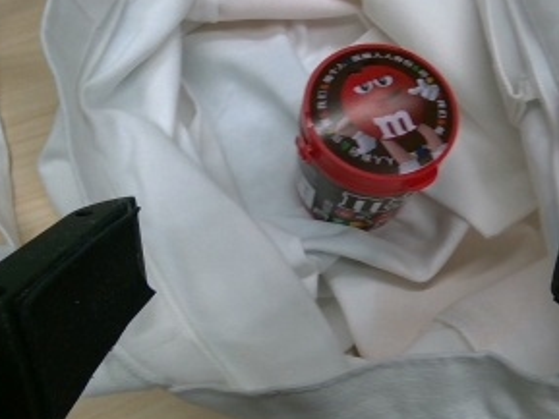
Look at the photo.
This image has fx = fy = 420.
In camera coordinates, the spot at pixel column 277, row 302 has a depth of 16.6 centimeters.
The distance from the spot at pixel column 540, row 157 to the spot at pixel column 277, row 302 is 12.6 centimeters.
Measured from the camera, the spot at pixel column 405, row 188 is 16.1 centimeters away.
distance from the spot at pixel column 88, row 147 to the spot at pixel column 167, row 286 is roughly 7.1 centimeters
Taking depth into account, the spot at pixel column 128, row 217 and the spot at pixel column 53, row 0 are 14.2 centimeters apart.
